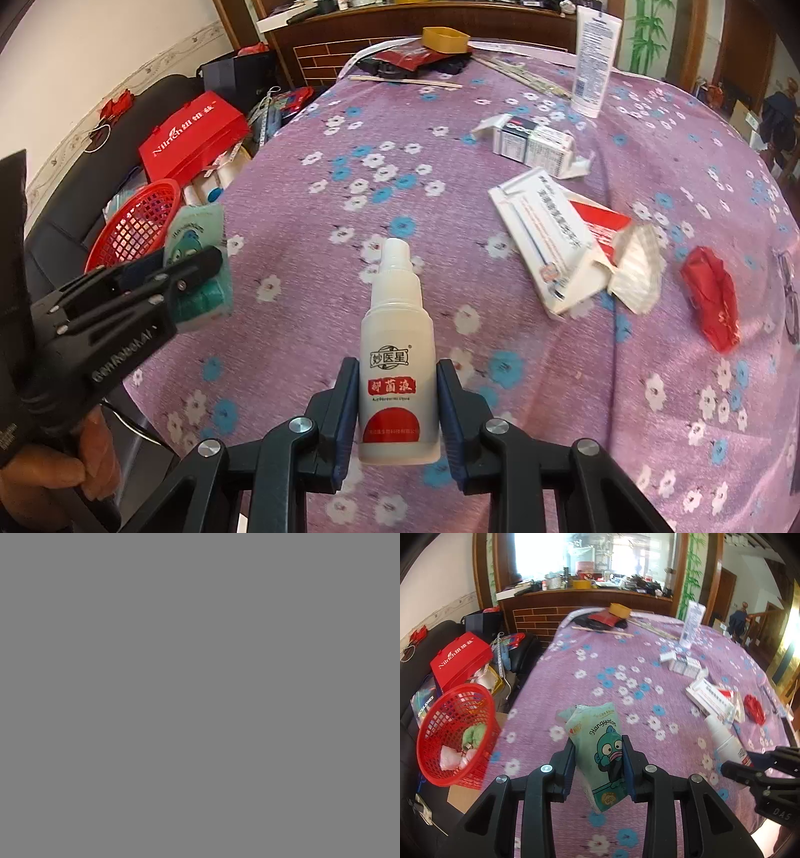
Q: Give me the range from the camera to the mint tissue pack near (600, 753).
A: Its depth is about 10.2 centimeters.
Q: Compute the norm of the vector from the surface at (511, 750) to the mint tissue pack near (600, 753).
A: That's roughly 15.4 centimeters.
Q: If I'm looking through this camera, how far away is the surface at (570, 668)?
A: The camera is 31.8 centimeters from the surface at (570, 668).
